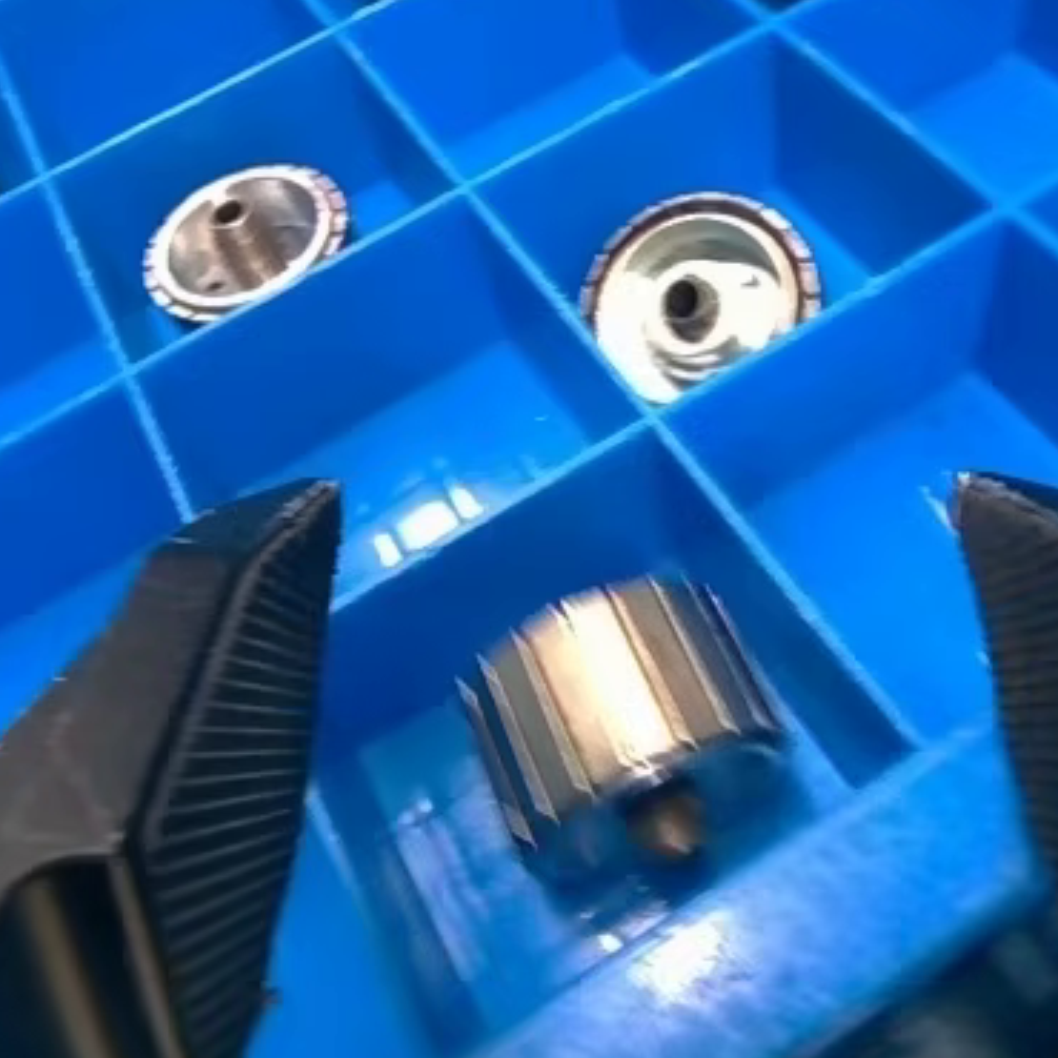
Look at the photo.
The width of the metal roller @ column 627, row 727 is 34 millimeters.
